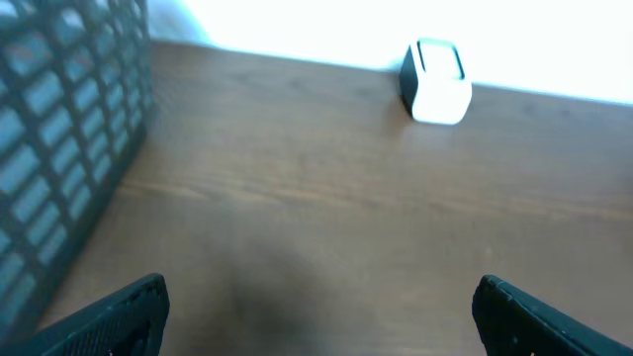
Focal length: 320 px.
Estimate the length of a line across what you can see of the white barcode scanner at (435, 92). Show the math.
Actual size ~ 13.8 cm
Endpoints: (435, 40), (435, 123)
Apparent size = 123 - 40 = 83 px
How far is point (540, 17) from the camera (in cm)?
57.5
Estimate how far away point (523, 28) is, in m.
0.585
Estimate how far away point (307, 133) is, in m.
0.438
